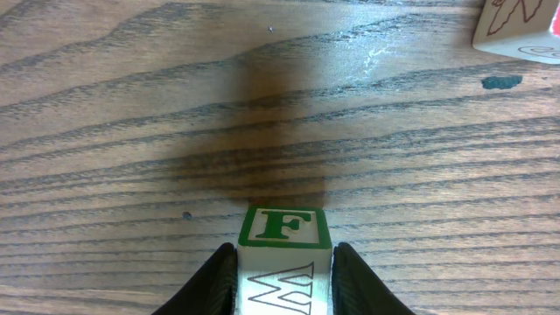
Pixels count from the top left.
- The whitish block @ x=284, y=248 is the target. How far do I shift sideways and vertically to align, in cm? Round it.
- 0 cm right; 1 cm up
